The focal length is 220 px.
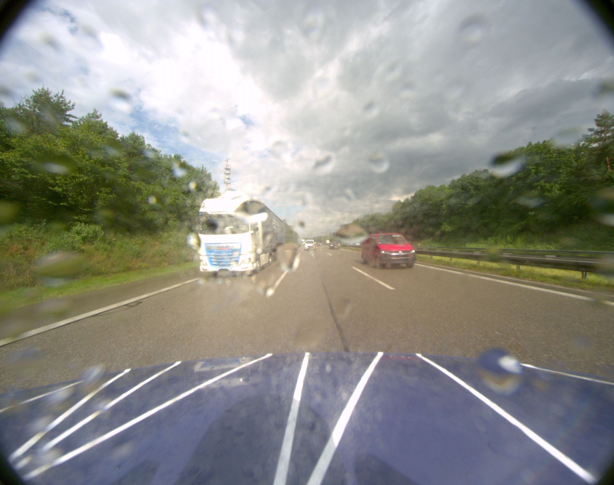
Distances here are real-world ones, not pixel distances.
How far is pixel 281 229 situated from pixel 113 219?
14.3 m

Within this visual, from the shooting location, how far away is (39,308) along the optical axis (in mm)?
6305

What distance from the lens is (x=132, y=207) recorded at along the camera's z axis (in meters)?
20.9

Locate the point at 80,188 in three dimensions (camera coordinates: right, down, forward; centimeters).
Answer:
(-1493, -369, 1415)

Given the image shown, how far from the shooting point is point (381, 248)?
40.5ft

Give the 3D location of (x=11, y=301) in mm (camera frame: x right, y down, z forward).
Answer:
(-10603, 2022, 7691)

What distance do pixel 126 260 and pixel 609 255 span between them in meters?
43.6

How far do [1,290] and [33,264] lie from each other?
211 cm

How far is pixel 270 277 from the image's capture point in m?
10.4

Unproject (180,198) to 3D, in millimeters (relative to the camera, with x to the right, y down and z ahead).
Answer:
(-15337, -5574, 25920)

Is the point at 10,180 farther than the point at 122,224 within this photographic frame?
No

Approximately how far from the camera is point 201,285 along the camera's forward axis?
9.04 metres

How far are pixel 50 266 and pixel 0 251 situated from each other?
5.11ft

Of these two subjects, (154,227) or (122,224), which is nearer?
(122,224)

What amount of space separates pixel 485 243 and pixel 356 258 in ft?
112

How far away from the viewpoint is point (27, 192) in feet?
41.5

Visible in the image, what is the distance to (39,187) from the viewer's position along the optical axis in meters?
14.3

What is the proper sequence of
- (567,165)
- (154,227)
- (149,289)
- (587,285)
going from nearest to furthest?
(587,285) < (149,289) < (154,227) < (567,165)

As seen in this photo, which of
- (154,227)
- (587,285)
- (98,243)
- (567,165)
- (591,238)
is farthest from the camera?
(567,165)

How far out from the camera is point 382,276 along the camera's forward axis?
9346mm

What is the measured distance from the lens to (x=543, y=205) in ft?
111

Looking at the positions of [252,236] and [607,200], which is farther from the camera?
[607,200]

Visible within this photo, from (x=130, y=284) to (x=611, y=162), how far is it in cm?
6038
